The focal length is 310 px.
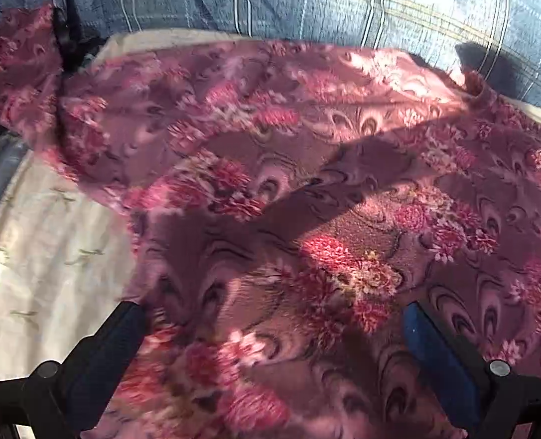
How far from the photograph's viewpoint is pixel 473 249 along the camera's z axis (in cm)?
14.7

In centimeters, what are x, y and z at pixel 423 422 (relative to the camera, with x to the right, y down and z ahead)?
(6.2, 8.4, 9.4)

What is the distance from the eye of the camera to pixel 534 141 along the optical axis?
0.677 feet

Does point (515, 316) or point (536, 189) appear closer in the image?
point (515, 316)

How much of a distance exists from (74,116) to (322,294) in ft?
0.738

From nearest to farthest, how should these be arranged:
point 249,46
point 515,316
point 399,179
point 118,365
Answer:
point 118,365, point 515,316, point 399,179, point 249,46

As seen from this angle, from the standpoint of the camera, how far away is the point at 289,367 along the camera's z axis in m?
0.115

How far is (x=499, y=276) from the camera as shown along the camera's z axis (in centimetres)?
13.5

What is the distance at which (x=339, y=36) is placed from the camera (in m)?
0.288

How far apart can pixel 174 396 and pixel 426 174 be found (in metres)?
0.185

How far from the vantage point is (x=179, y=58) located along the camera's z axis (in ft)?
0.735

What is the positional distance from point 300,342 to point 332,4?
318mm

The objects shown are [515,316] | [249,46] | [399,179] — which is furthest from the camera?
[249,46]

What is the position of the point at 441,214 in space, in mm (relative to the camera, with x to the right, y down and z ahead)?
(100, -3, 160)

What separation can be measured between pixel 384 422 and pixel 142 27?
1.391 ft

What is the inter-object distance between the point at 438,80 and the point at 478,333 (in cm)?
22.7

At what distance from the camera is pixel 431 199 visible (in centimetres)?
16.6

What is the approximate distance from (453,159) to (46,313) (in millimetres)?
279

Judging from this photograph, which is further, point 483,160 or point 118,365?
point 483,160

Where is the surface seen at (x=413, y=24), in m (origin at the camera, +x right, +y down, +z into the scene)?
(0.155, -0.214, 0.258)

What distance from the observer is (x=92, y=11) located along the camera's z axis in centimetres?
27.6

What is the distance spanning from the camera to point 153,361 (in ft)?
0.349

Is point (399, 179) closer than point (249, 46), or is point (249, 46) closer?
point (399, 179)
